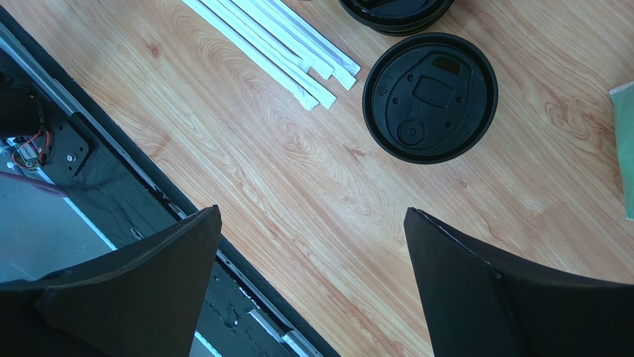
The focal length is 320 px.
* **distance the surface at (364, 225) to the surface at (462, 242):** 10.4 inches
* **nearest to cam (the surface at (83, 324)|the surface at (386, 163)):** The surface at (83, 324)
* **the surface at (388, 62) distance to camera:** 8.4 inches
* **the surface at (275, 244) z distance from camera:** 15.7 inches
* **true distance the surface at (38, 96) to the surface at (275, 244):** 14.9 inches
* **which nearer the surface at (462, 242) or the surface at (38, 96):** The surface at (462, 242)
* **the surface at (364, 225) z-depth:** 14.1 inches
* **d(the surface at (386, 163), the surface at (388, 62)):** 5.4 inches
